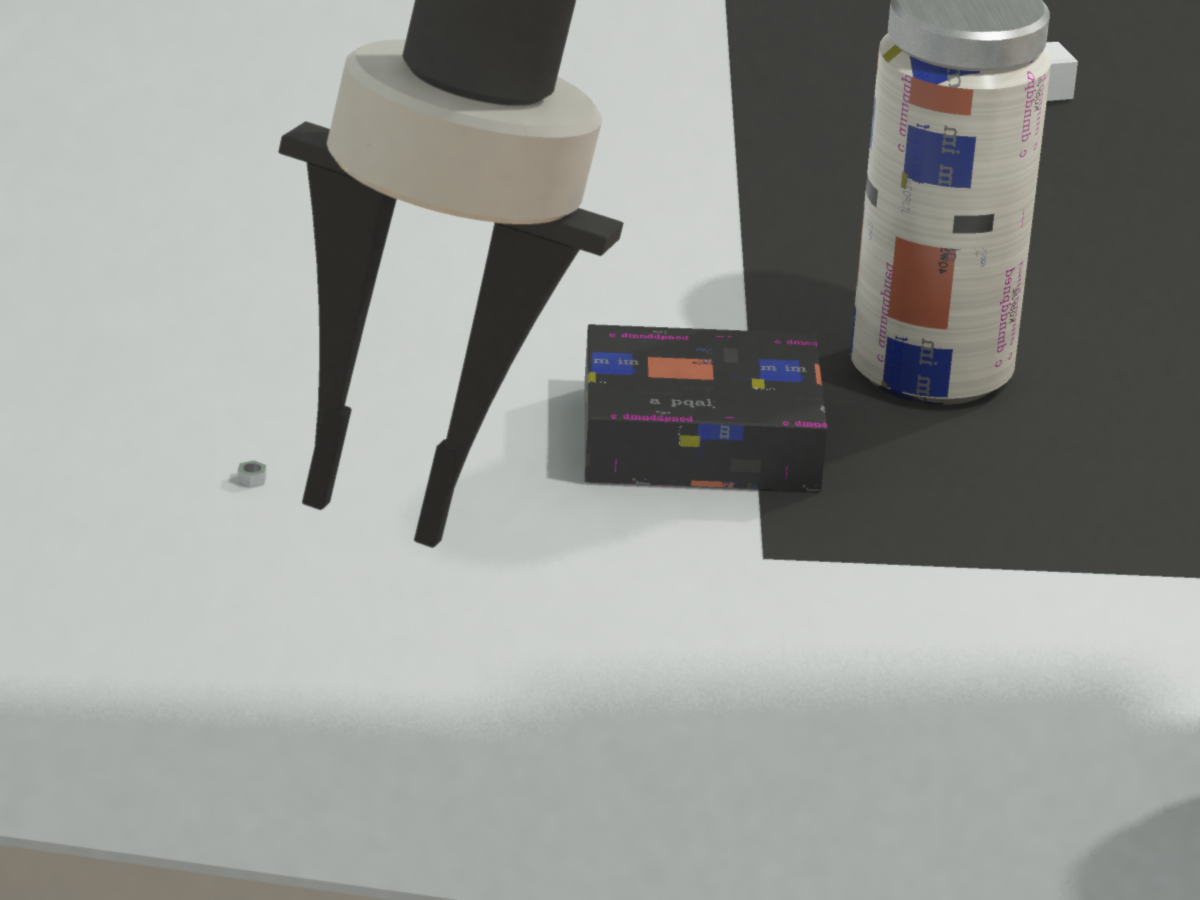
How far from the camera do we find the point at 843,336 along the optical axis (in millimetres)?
1431

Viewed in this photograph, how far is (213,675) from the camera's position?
1204 millimetres

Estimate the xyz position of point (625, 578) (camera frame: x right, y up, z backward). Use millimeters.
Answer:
(9, -44, -1269)

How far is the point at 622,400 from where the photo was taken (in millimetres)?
1321

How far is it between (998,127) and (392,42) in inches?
13.09

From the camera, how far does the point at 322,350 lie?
42.41 inches

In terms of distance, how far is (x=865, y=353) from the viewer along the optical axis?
4.552 feet

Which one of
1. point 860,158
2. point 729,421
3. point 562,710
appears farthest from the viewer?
point 860,158

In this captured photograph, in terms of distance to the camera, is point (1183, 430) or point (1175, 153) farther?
point (1175, 153)

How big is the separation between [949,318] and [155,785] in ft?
1.230

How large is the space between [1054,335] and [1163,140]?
199 millimetres

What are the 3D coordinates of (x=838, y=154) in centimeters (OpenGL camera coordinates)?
(10.2, 12.6, -157.5)

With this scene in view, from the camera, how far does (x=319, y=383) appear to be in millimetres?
1081

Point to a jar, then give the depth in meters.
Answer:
(950, 196), 1.337 meters

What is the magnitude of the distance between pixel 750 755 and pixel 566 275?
33.7 cm

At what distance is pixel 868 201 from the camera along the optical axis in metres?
1.366

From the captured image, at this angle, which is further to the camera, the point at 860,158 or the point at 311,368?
the point at 860,158

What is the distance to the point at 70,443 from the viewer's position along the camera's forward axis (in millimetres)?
1331
